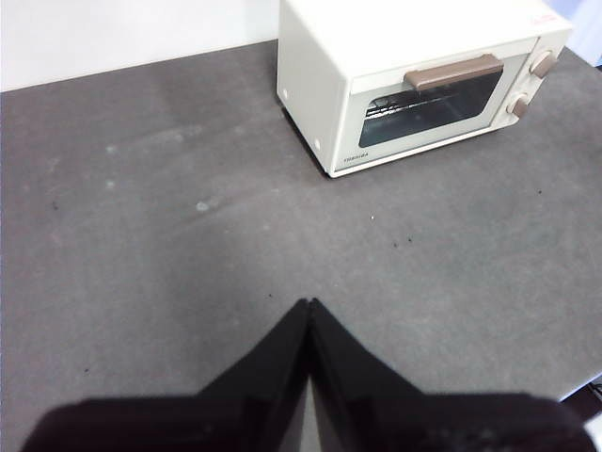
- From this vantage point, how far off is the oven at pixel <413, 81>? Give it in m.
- 0.507 meters
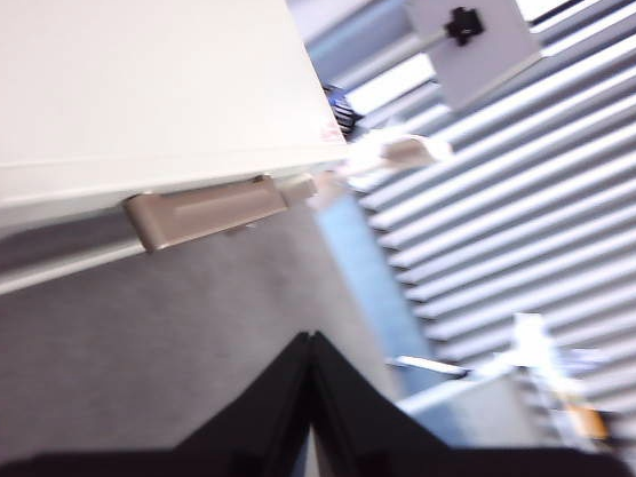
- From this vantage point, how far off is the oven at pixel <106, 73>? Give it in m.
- 0.230 meters
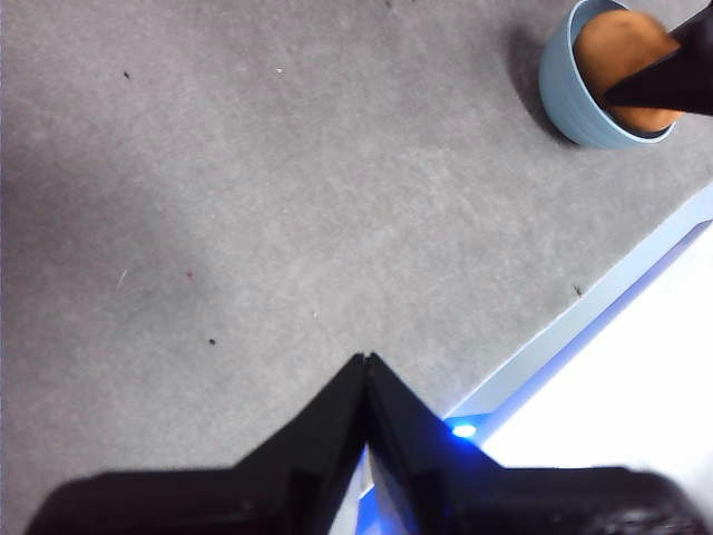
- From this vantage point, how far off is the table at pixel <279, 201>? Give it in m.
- 0.290 meters
